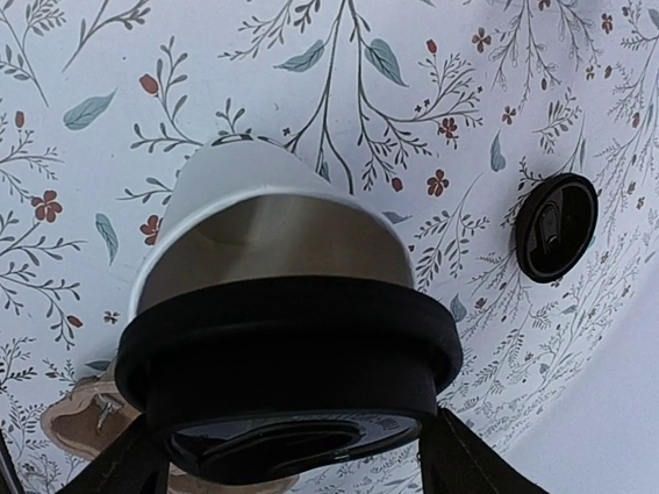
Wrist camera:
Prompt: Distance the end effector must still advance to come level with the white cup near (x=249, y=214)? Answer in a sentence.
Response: The forward offset of the white cup near (x=249, y=214) from the gripper's fingertips along the approach axis is 10.9 centimeters.

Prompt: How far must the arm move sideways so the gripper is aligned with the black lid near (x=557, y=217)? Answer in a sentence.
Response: The side offset from the fingertips to the black lid near (x=557, y=217) works out to 21.3 centimeters to the right.

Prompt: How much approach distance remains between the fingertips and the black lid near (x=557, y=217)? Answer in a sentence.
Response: In the gripper's forward direction, the gap from the tips to the black lid near (x=557, y=217) measures 18.2 centimeters.

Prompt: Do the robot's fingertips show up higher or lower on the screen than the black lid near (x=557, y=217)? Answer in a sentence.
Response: In the picture, the robot's fingertips appear lower than the black lid near (x=557, y=217).

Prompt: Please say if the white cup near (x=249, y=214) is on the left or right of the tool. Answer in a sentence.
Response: The lateral correction needed for the white cup near (x=249, y=214) is to the left.

